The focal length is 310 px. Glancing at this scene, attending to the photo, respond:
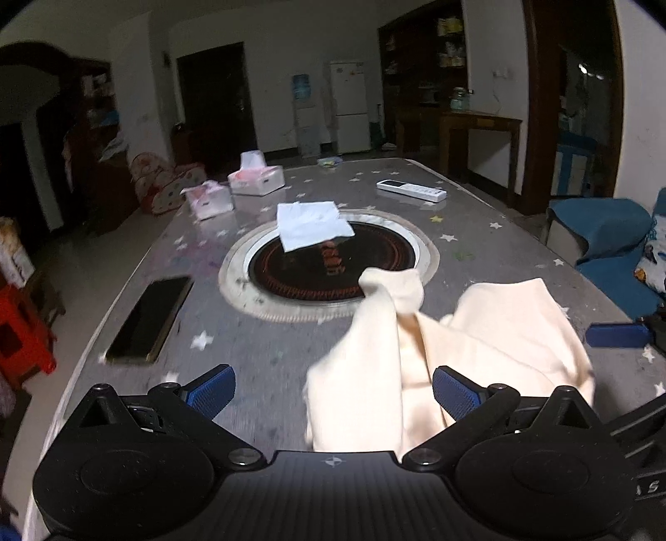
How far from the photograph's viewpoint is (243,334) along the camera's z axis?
318mm

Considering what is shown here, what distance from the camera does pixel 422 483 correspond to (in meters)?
0.051

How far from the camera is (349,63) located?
3.479 meters

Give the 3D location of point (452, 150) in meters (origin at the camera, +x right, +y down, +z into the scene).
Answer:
(1.238, -1.490, 2.842)

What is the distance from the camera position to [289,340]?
1.000 feet

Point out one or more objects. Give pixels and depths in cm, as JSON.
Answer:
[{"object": "phone", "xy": [150, 320], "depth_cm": 33.4}, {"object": "cream sweatshirt", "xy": [465, 345], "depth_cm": 22.6}, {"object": "round inlaid hob", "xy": [333, 266], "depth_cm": 42.0}, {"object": "remote", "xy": [411, 191], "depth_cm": 60.9}, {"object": "grey star-patterned table", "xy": [266, 341], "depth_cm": 30.6}, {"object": "white cloth", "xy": [312, 224], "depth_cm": 52.4}]

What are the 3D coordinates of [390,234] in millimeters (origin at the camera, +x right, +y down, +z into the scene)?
(89, -93, 486)

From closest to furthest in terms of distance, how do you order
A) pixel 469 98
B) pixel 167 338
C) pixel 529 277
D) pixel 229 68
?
pixel 167 338, pixel 529 277, pixel 469 98, pixel 229 68

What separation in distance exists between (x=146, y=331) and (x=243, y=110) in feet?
15.470

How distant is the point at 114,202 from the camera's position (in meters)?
2.897

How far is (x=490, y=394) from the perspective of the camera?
0.093 m

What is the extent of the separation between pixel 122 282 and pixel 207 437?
232.8cm

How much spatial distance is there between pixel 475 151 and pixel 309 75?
9.410ft

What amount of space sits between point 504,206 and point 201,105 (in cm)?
427.6

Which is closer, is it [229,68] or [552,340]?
[552,340]

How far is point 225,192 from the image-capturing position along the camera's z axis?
633 millimetres

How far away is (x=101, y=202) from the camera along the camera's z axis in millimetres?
2684

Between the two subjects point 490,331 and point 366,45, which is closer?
point 490,331
